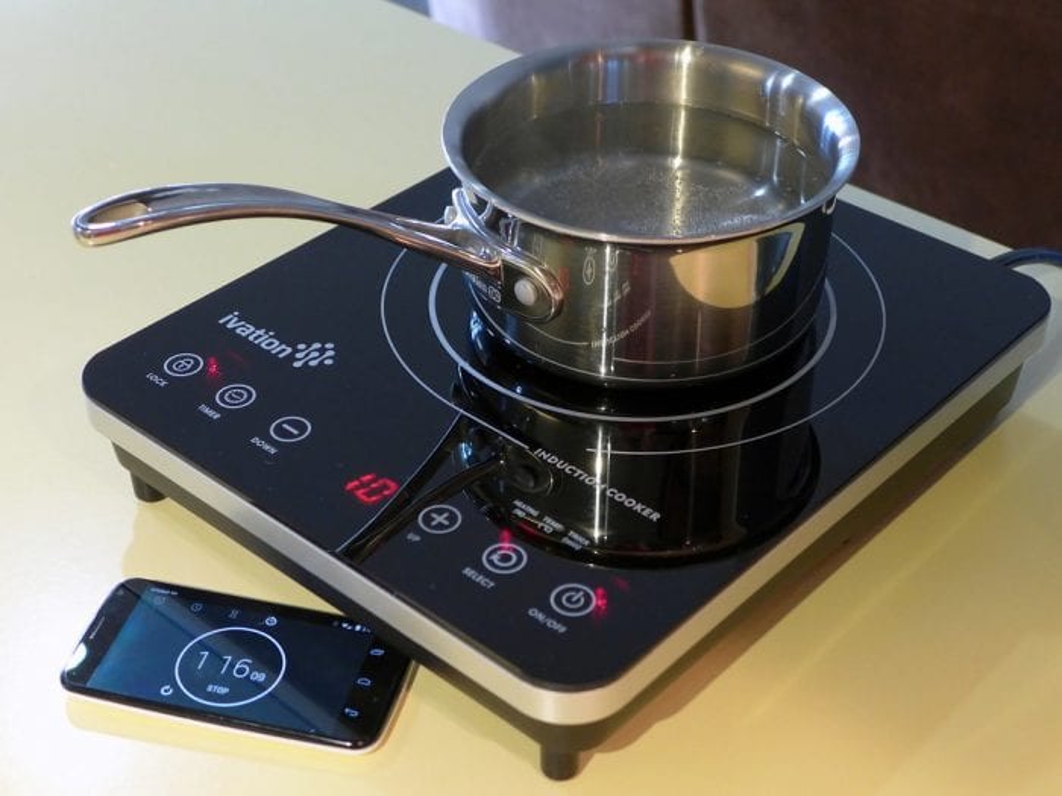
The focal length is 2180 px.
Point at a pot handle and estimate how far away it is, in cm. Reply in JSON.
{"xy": [424, 237], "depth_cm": 83.5}
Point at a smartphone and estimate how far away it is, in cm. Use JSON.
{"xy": [240, 664], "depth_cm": 82.2}
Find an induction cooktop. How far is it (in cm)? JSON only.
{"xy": [546, 461], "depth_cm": 84.7}
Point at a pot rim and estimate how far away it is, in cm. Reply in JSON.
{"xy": [627, 52], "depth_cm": 93.3}
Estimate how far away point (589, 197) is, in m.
0.914
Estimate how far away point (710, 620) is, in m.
0.791
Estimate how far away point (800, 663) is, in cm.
83.5
